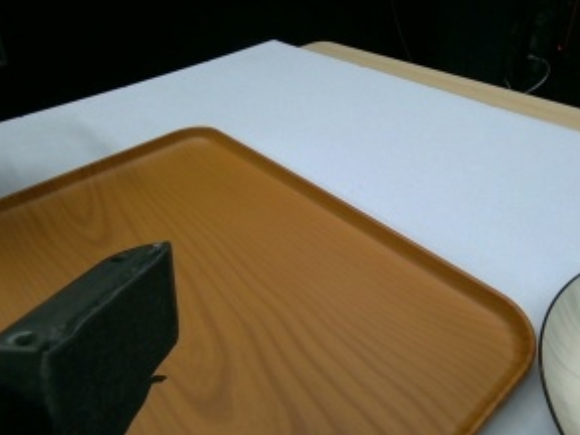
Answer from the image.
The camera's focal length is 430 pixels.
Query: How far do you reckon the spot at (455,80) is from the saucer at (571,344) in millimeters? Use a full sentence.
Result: The estimated distance from the saucer at (571,344) to the spot at (455,80) is 449 millimetres.
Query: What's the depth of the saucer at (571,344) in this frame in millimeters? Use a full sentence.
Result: The picture puts the saucer at (571,344) at a depth of 185 millimetres.
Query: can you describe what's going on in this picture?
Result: a brown wood-grain tray with a raised rim sits on a white surface, with part of a pale, dark-rimmed dish at the right edge. a dark gripper finger reaches in from the lower left. the background is mostly black, with a strip of light wood along the far edge of the table.
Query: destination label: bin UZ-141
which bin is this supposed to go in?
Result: it should go in bin UZ-141.
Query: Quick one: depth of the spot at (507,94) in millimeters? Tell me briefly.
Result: The depth of the spot at (507,94) is 505 millimetres.
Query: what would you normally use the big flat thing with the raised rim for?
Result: carrying or serving food and drinks
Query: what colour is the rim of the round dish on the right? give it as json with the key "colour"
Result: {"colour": "black"}
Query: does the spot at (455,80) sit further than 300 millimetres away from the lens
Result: Yes
